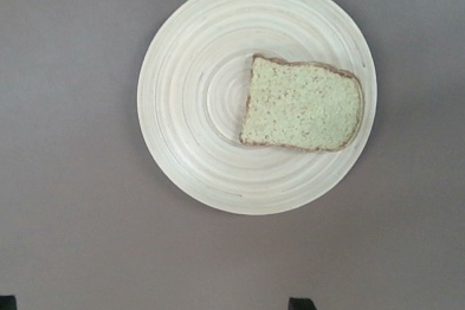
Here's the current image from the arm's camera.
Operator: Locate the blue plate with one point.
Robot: blue plate not visible
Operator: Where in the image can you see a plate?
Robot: (x=189, y=99)
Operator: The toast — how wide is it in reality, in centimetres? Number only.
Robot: 15
